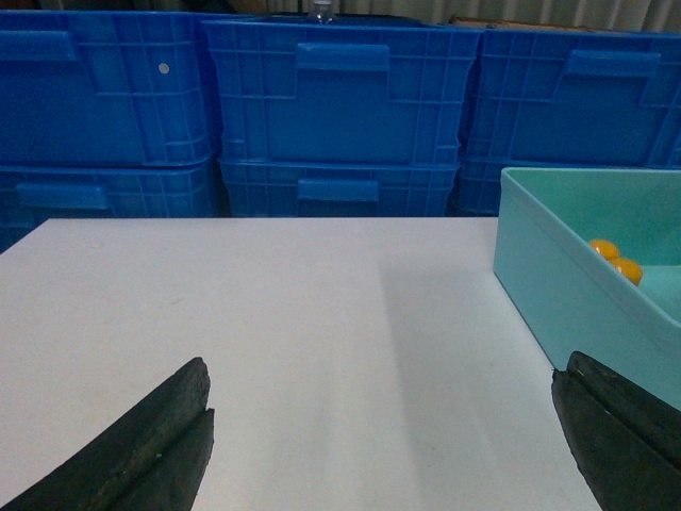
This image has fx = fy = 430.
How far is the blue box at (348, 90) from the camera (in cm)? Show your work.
Real size ≈ 28.3 cm
Opposite edges: (220, 87), (463, 93)
Size in pixels = √((463 − 220)² + (93 − 87)²) = 243 px
Distance from the camera = focal length × real size / size in pixels = 430 × 28.3 / 243 = 50.1 cm
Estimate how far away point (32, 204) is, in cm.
51.0
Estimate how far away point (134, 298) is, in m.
0.378
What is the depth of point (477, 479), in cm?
23.7
